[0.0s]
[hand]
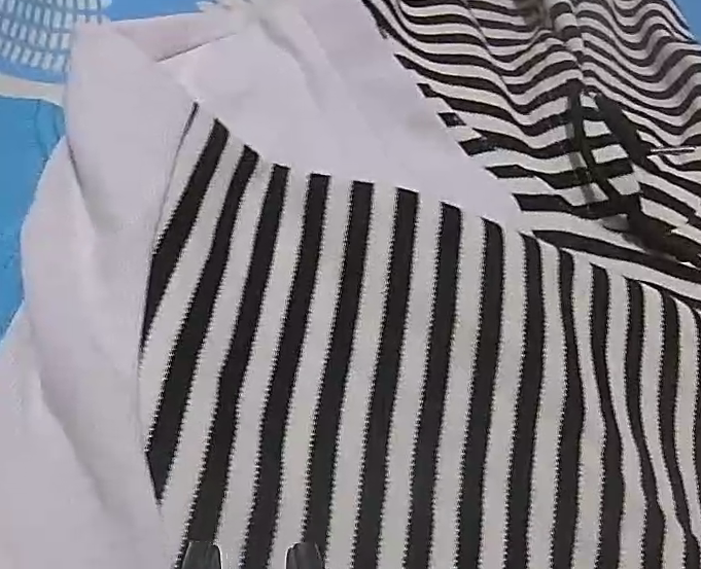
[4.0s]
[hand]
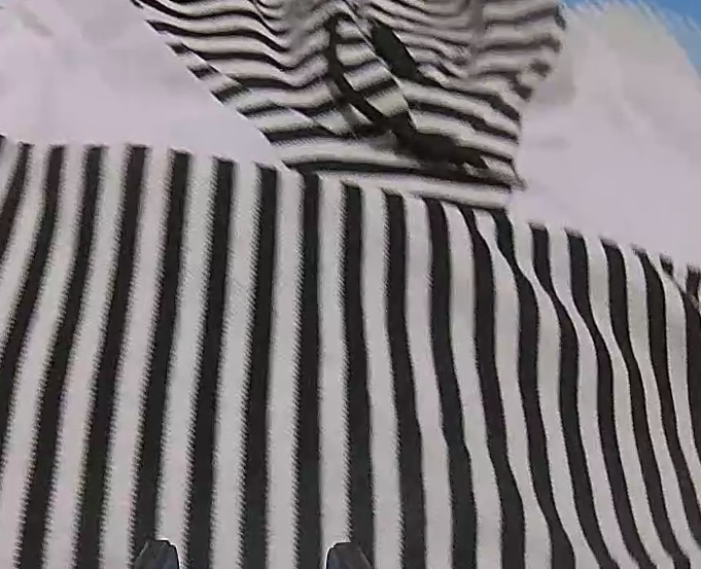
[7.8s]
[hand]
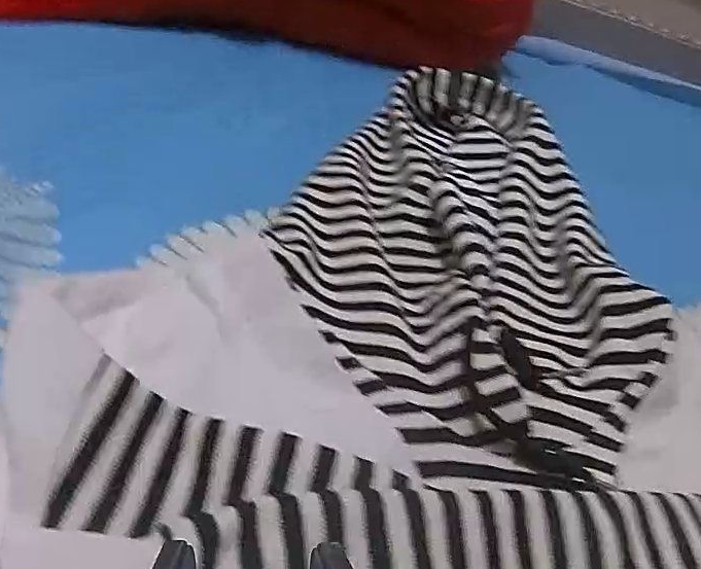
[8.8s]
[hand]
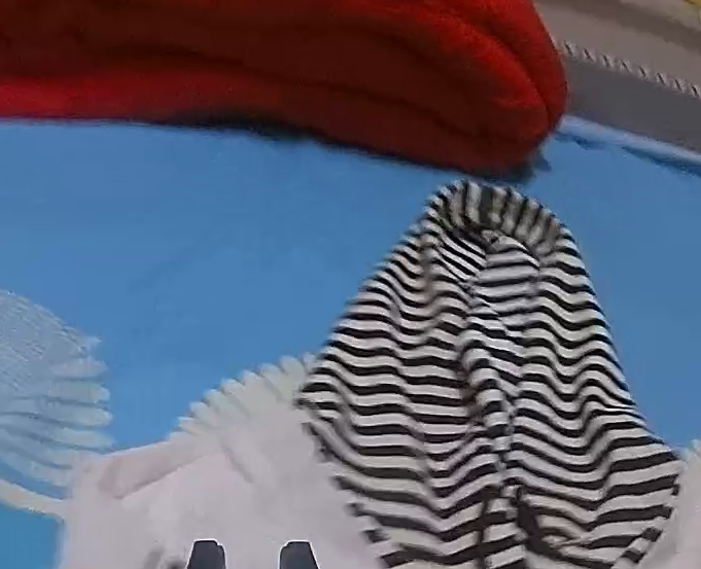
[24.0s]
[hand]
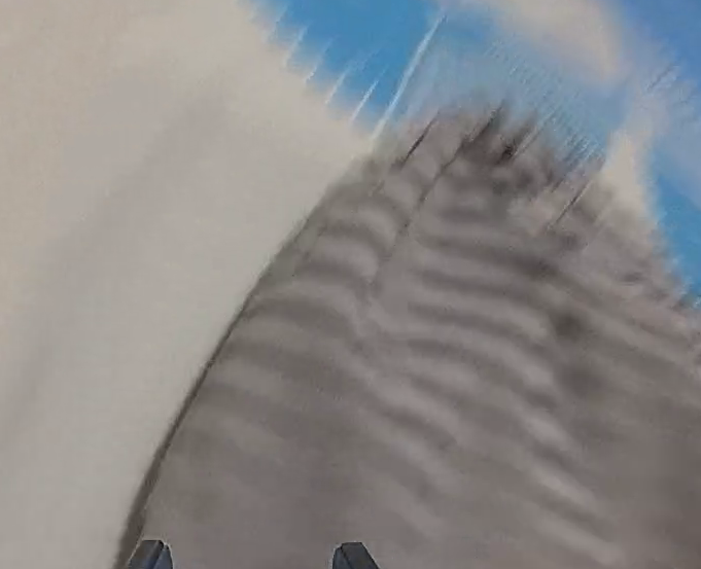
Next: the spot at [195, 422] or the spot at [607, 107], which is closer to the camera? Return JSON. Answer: {"estimate": "spot at [195, 422]"}
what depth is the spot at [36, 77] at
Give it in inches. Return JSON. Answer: {"estimate_in": 10.7}
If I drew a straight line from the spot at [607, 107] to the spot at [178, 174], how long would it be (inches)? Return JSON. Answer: {"estimate_in": 12.7}
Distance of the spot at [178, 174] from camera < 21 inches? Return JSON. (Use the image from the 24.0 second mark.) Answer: {"estimate": true}
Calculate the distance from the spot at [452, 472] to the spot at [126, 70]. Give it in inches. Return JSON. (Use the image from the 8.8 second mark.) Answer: {"estimate_in": 18.6}
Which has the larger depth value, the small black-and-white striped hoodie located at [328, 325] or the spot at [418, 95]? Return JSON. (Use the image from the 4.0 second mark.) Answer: {"estimate": "spot at [418, 95]"}
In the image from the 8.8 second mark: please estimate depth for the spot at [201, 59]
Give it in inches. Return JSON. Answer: {"estimate_in": 26.2}
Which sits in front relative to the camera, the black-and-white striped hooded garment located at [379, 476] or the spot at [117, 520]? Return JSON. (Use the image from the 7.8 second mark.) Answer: {"estimate": "spot at [117, 520]"}
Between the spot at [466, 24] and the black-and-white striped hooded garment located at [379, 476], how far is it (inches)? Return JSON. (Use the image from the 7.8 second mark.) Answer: {"estimate_in": 19.9}
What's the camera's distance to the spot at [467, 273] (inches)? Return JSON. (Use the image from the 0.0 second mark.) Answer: {"estimate_in": 10.2}
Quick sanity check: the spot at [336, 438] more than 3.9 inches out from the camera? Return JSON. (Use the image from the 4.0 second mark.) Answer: {"estimate": true}
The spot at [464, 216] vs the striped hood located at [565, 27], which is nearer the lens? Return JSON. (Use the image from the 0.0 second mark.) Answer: {"estimate": "spot at [464, 216]"}
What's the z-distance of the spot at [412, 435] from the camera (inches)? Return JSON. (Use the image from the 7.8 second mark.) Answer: {"estimate_in": 12.8}
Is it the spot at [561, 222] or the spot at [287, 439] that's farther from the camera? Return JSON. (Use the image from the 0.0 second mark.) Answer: {"estimate": "spot at [561, 222]"}
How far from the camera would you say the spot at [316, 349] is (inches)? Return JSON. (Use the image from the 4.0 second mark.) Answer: {"estimate_in": 9.7}
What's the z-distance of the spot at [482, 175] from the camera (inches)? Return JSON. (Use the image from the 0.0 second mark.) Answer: {"estimate_in": 11.8}
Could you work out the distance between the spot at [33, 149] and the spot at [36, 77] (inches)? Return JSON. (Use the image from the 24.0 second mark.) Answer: {"estimate_in": 1.4}
